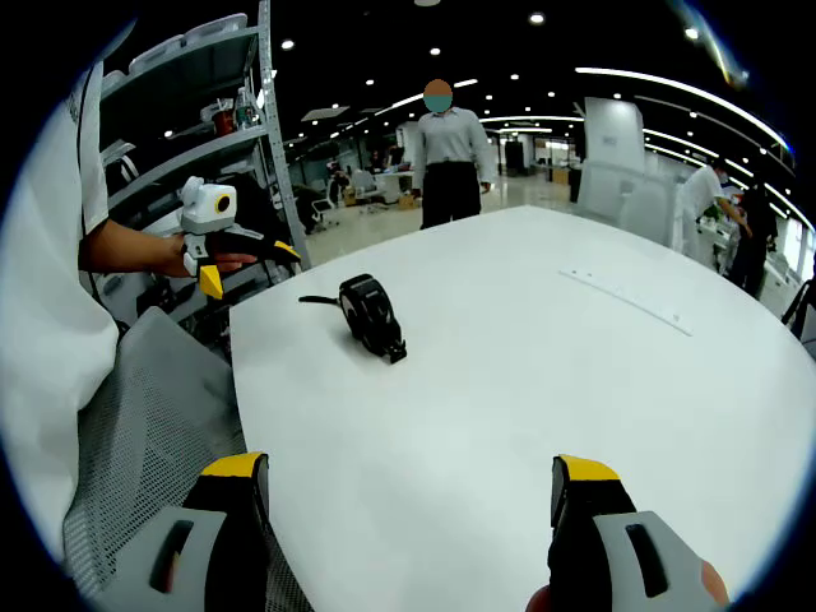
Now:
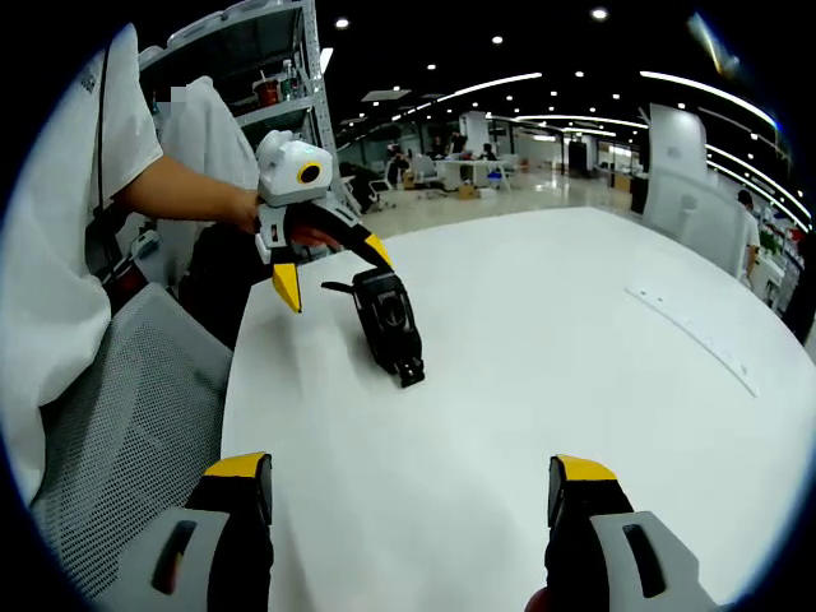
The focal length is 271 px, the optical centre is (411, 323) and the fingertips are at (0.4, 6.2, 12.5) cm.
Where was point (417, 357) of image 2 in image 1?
[398, 339]
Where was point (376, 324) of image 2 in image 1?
[366, 317]
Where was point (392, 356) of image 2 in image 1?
[380, 341]
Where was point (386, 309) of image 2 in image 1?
[374, 304]
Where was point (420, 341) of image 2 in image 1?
[399, 327]
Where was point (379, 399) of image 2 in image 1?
[375, 374]
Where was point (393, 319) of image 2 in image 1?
[380, 311]
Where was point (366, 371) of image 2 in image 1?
[359, 357]
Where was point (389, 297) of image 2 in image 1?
[374, 295]
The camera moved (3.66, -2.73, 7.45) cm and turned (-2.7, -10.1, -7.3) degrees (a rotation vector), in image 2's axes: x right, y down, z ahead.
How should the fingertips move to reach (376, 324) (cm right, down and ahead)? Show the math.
Same point in image 1: (366, 317)
Lens distortion: small
With the camera's turn undone = (366, 317) rotated by (2.7, 10.1, 7.3) degrees = (416, 302)
Shift in x = 416 - 376 = 40 px
Pixels from centre = 416 - 411 = 5 px
Depth = (focal length * move right - pixels from centre * move ahead) / shift = (271 * 3.66 - 5 * 7.45) / 40 = (991.86 - 37.25) / 40 = 954.61 / 40 = 23.9 cm
Right of the camera = (x - centre x) * depth / focal length = (376 - 411) * 23.9 / 271 = -3.1 cm
Down from the camera = (y - centre y) * depth / focal length = (324 - 323) * 23.9 / 271 = 0.1 cm
Offset = (right, down, depth) - fingertips = (-3.1, 0.1, 23.9) - (0.4, 6.2, 12.5) = (-3.5, -6.1, 11.4) cm
Between the fingers? no
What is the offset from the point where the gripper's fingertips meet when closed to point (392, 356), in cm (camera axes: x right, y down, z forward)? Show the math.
Same point in image 1: (380, 341)
Lens distortion: small
With the camera's turn undone = (380, 341) rotated by (2.7, 10.1, 7.3) degrees = (427, 327)
Shift in x = 427 - 392 = 35 px
Pixels from centre = 427 - 411 = 16 px
Depth = (focal length * move right - pixels from centre * move ahead) / shift = (271 * 3.66 - 16 * 7.45) / 35 = (991.86 - 119.2) / 35 = 872.66 / 35 = 24.9 cm
Right of the camera = (x - centre x) * depth / focal length = (392 - 411) * 24.9 / 271 = -1.7 cm
Down from the camera = (y - centre y) * depth / focal length = (356 - 323) * 24.9 / 271 = 3.0 cm
Offset = (right, down, depth) - fingertips = (-1.7, 3.0, 24.9) - (0.4, 6.2, 12.5) = (-2.1, -3.2, 12.4) cm
Between the fingers? no
